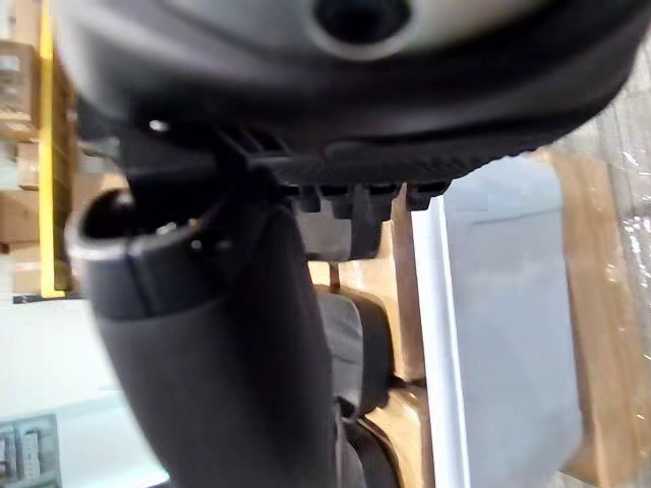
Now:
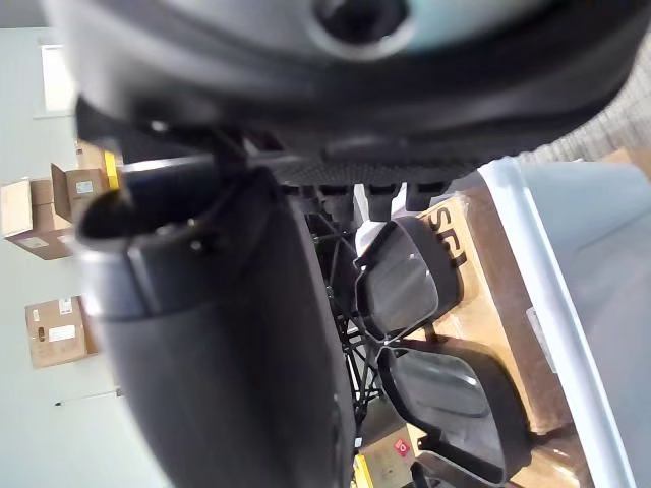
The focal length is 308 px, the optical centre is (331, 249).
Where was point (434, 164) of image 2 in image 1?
on the gripper
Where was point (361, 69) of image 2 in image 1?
on the gripper
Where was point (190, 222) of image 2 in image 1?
on the gripper
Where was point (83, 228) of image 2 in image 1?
on the gripper
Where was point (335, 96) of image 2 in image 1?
on the gripper
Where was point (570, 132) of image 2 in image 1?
on the gripper
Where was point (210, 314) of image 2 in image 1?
on the gripper
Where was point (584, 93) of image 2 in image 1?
on the gripper
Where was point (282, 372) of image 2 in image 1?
on the gripper
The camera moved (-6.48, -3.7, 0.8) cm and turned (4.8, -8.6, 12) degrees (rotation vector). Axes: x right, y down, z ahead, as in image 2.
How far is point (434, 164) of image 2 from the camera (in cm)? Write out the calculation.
In image 1: it moves with the camera, so can't triangulate
Depth ≈ 6.7 cm
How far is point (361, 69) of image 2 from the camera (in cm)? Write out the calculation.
In image 1: it moves with the camera, so can't triangulate
Depth ≈ 4.7 cm
